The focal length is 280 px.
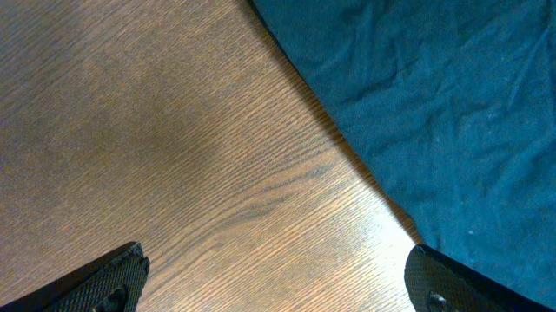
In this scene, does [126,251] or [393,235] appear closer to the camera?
[126,251]

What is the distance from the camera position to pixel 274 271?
0.214m

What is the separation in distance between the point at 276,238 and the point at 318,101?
0.107 meters

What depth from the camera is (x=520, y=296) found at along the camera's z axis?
61mm

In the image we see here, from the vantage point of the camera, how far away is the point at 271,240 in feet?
0.698

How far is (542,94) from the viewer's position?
183 mm

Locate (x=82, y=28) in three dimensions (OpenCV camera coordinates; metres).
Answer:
(-0.143, -0.095, 0.208)

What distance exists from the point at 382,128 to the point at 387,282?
0.386 ft

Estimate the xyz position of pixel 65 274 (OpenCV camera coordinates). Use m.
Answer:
(-0.163, 0.093, 0.217)

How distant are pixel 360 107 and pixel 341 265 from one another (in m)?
0.119

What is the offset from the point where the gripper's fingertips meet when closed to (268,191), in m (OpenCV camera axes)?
(-0.005, -0.008, 0.116)

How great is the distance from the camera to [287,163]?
0.210 m

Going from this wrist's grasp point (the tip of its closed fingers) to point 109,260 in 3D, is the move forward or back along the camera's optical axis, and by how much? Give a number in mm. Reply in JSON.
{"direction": "back", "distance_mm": 18}

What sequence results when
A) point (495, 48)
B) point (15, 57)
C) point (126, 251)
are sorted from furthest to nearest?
point (15, 57) → point (495, 48) → point (126, 251)

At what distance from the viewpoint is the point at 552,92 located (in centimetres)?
18.2

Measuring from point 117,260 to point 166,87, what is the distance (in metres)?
0.156

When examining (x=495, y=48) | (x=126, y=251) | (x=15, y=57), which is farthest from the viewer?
(x=15, y=57)

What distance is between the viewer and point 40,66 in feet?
0.687

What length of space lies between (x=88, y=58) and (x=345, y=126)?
0.195 meters

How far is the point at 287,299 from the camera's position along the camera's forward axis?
0.215 metres

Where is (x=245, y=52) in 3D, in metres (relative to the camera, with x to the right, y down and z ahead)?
(-0.022, -0.075, 0.206)

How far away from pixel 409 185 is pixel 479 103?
70 mm

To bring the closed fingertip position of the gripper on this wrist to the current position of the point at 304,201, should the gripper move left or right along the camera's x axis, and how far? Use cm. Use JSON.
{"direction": "right", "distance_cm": 2.2}

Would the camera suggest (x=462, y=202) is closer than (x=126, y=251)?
No

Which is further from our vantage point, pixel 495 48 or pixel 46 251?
pixel 46 251

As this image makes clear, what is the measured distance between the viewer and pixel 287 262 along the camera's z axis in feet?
0.700

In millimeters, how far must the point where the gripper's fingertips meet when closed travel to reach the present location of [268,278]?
134
